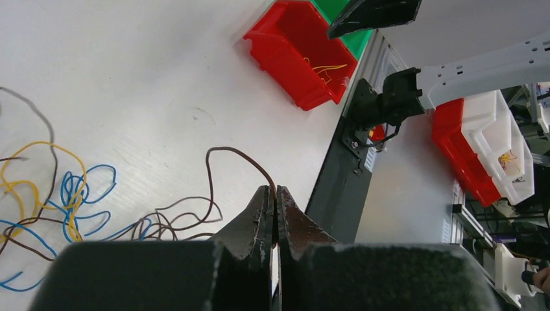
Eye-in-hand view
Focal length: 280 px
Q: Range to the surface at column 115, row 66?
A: 33.8 cm
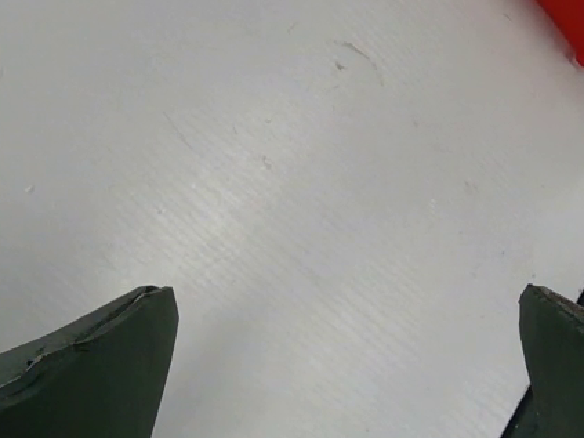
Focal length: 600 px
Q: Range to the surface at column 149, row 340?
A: 13.5 cm
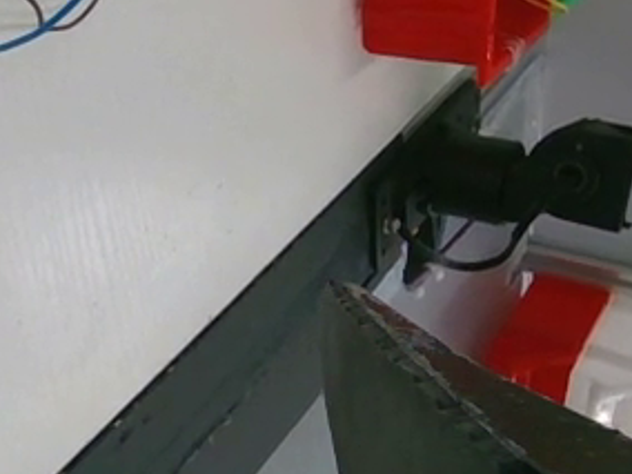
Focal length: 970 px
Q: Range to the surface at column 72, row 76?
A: 36.2 cm
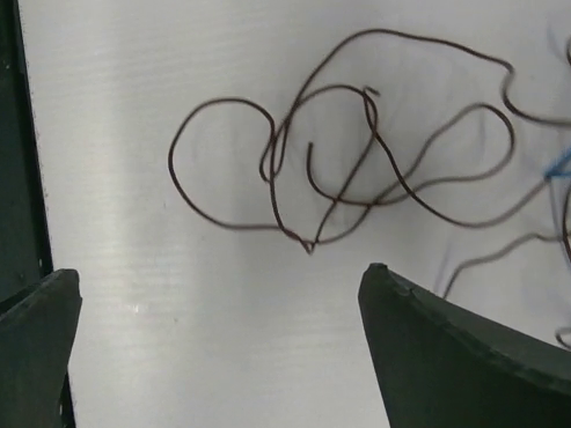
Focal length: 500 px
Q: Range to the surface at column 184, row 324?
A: 25.4 cm
